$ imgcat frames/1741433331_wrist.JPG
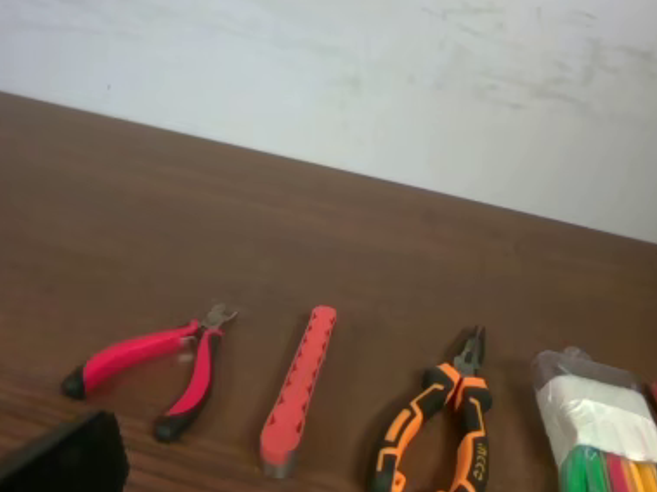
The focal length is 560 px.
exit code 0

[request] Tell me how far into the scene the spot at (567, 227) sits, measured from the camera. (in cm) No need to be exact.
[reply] 60
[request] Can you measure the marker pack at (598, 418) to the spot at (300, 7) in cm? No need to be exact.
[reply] 46
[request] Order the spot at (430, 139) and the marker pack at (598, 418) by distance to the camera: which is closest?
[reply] marker pack at (598, 418)
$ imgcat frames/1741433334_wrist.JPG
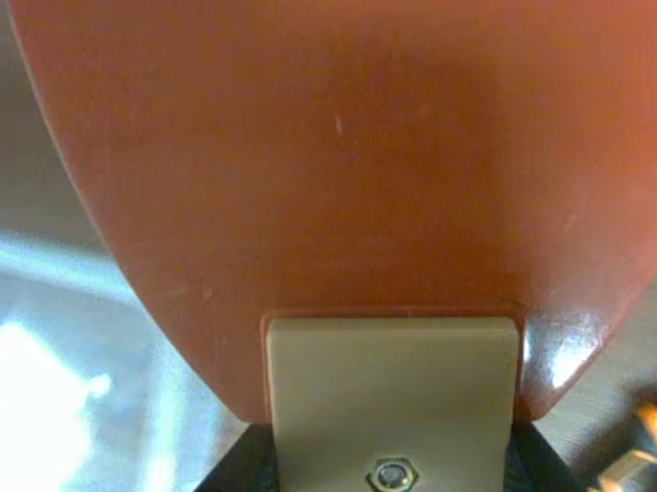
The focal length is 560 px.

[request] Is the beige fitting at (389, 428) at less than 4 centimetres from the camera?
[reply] nope
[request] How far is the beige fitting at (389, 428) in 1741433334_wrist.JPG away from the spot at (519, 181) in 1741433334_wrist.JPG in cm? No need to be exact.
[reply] 4
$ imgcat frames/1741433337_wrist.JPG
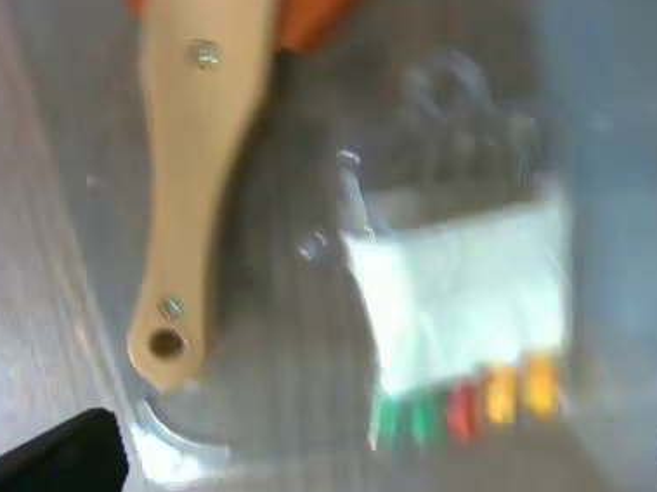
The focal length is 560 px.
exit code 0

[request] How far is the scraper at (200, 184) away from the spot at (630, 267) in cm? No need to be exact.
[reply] 15
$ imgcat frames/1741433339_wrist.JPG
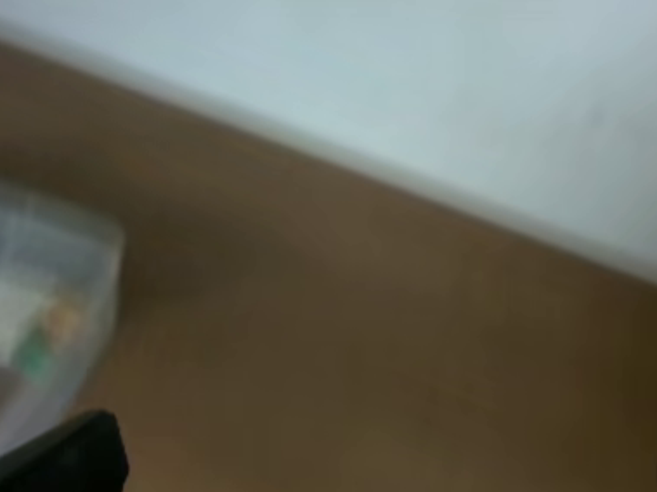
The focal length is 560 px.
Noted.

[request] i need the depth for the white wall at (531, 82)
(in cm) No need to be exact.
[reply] 57
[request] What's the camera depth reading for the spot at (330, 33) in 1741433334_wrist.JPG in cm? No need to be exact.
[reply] 7
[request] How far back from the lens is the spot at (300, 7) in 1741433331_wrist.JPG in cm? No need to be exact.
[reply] 56
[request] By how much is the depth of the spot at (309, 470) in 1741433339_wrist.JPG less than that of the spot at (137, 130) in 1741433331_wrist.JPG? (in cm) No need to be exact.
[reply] 18
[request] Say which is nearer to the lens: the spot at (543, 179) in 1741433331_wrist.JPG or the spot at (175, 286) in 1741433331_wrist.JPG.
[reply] spot at (175, 286) in 1741433331_wrist.JPG
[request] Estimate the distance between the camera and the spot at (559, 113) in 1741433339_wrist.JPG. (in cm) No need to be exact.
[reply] 58
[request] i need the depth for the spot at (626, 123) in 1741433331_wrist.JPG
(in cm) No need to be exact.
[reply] 55
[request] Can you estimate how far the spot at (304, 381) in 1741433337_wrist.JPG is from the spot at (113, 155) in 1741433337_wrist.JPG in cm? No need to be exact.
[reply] 10
